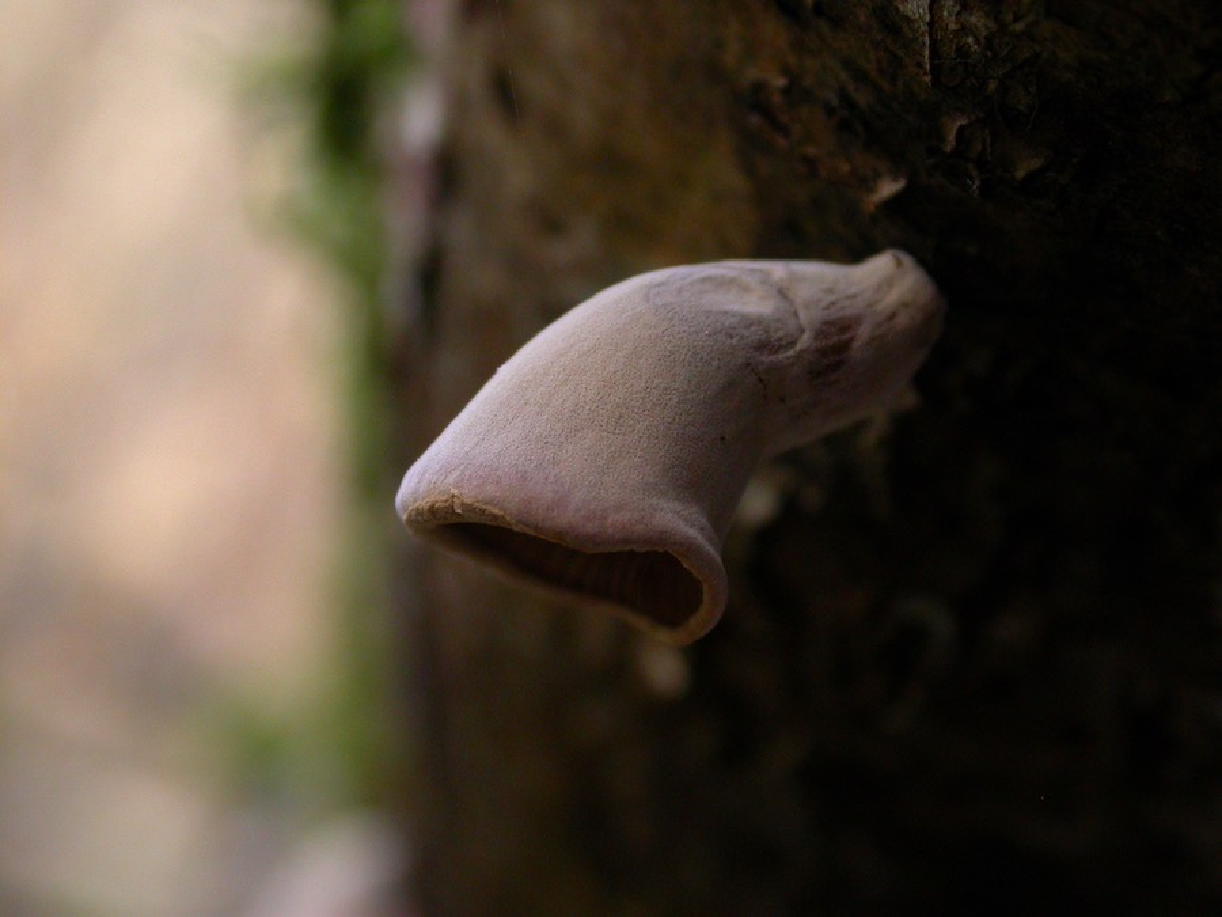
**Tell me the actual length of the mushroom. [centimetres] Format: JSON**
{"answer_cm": 2.9}

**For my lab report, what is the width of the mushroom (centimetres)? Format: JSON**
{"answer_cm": 1.7}

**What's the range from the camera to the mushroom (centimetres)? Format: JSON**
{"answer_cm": 8.2}

